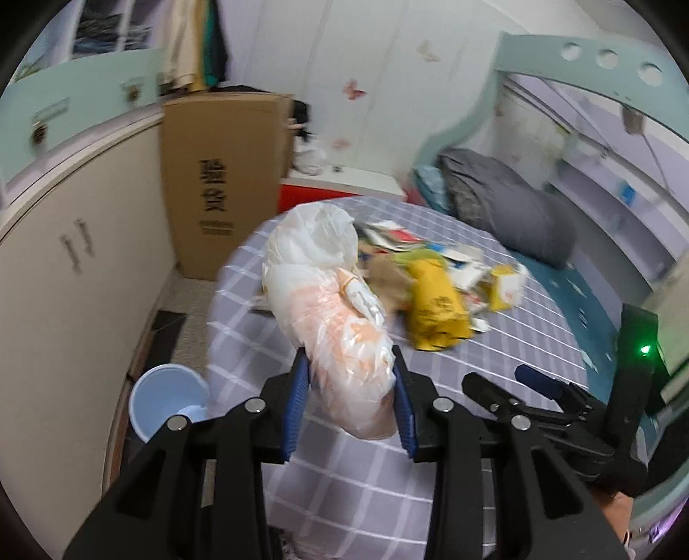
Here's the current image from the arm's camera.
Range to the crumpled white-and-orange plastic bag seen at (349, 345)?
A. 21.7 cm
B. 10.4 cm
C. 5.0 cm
B. 10.4 cm
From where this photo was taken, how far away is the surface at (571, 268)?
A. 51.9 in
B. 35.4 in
A. 51.9 in
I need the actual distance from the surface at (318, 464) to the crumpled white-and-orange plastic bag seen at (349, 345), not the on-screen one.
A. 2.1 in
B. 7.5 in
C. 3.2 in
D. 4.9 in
D. 4.9 in
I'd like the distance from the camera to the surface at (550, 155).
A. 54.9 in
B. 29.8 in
A. 54.9 in
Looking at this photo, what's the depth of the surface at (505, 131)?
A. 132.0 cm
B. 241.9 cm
A. 132.0 cm
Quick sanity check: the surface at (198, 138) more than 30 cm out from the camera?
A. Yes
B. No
A. Yes
